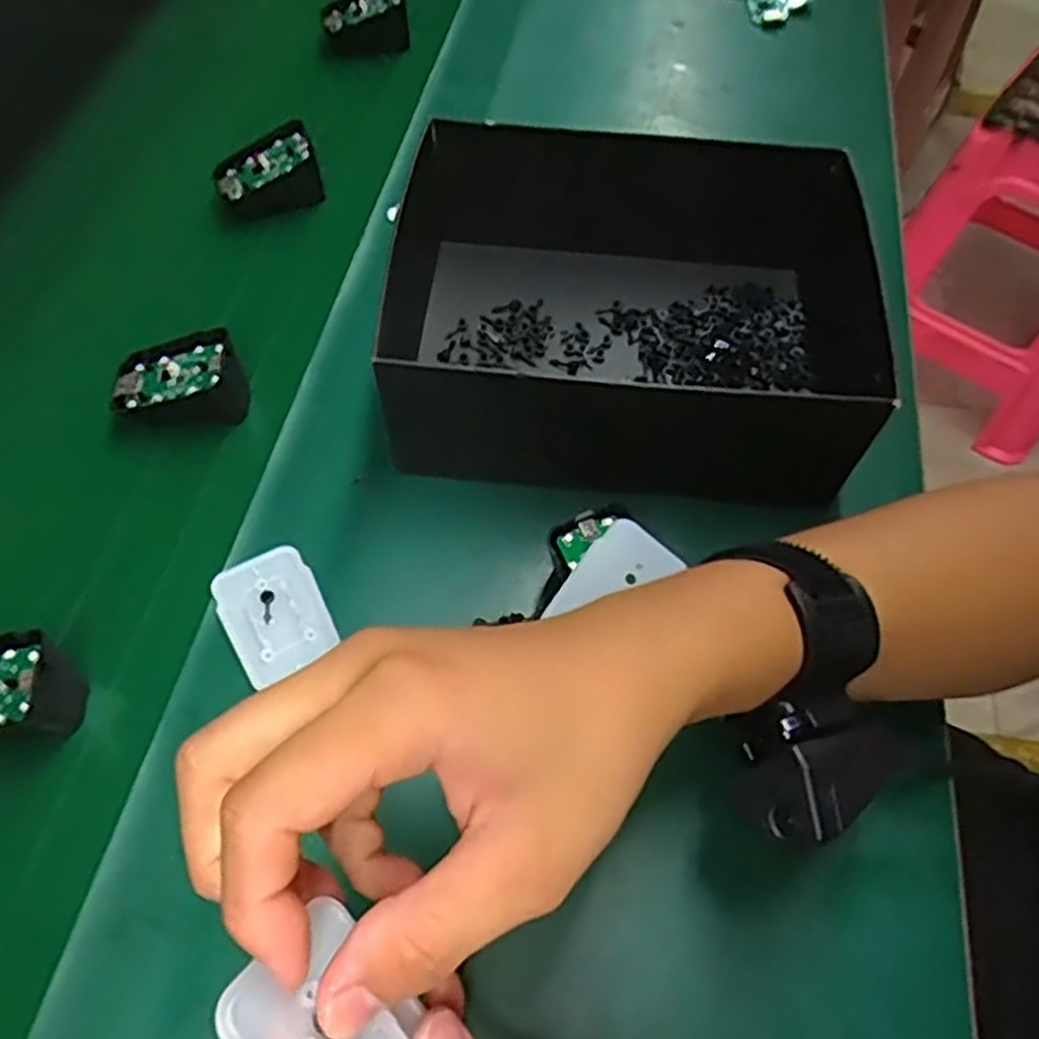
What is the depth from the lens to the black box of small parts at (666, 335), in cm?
43.1
